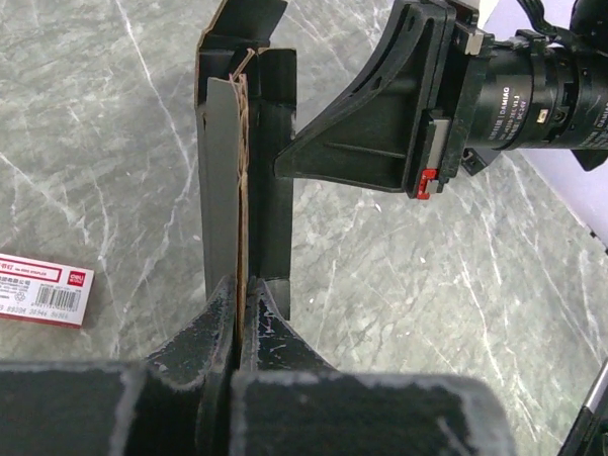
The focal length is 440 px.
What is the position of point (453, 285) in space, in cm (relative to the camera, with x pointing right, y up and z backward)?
(14.7, -5.7, -44.5)

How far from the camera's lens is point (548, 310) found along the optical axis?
491mm

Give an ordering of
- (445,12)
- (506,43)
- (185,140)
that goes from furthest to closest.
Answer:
(185,140) → (506,43) → (445,12)

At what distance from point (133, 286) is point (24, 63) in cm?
21.0

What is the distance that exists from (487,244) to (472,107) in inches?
11.58

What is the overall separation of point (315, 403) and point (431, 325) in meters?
0.405

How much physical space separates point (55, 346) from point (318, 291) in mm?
204

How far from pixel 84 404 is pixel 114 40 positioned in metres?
0.431

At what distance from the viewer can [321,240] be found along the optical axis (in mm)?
397

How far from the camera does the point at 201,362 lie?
77mm

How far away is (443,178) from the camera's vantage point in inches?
10.00

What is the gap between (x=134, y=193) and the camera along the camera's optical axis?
1.104 ft

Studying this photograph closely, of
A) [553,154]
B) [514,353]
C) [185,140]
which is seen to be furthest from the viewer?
[553,154]

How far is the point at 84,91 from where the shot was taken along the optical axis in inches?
13.90

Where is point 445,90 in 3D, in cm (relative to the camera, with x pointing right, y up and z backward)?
(7.4, 7.3, -23.9)

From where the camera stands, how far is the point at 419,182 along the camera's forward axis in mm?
258

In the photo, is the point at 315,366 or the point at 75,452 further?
the point at 315,366

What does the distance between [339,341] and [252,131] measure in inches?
7.52

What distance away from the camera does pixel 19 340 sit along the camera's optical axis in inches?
10.34

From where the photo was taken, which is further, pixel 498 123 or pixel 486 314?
pixel 486 314

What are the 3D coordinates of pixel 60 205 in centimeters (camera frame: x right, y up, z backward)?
(-18.0, 1.6, -30.7)

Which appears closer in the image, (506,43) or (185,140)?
(506,43)

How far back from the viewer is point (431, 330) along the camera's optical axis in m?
0.410
